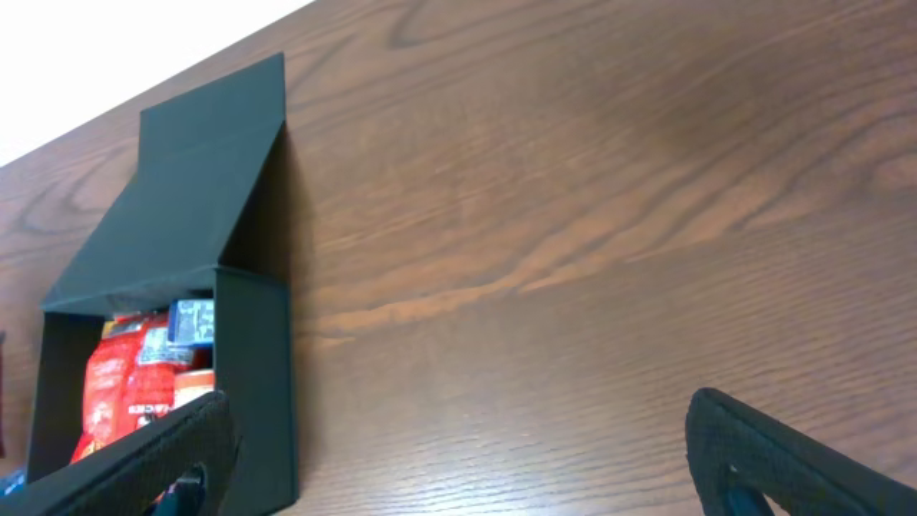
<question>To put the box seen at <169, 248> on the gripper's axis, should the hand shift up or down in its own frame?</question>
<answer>down</answer>
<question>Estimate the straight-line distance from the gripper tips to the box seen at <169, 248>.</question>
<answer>0.370 metres</answer>
